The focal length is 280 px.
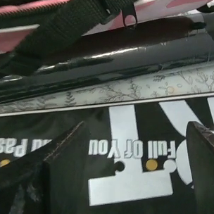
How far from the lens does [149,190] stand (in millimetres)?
277

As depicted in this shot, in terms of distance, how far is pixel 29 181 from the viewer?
0.078m

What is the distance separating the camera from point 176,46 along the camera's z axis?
0.296 metres

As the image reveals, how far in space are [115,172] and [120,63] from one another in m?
0.114

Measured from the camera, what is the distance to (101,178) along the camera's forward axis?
28.4cm

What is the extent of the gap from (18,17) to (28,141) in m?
0.179

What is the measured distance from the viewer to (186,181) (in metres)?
0.278

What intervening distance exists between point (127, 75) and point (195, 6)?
131 millimetres

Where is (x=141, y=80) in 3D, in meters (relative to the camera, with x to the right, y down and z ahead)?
(0.043, -0.034, 0.342)

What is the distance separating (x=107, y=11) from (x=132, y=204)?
0.194 meters

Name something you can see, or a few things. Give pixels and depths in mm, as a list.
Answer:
- black cover (143, 168): 286 mm
- black tube (122, 59): 295 mm

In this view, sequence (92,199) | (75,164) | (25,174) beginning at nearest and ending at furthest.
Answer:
(25,174) < (75,164) < (92,199)

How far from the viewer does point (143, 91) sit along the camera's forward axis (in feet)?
1.100

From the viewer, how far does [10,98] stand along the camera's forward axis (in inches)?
12.18

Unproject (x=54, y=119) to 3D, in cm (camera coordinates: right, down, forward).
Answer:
(-5.7, 1.3, 31.2)

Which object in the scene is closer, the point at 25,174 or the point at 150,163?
the point at 25,174

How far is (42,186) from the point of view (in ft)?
0.278

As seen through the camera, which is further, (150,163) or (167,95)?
(167,95)
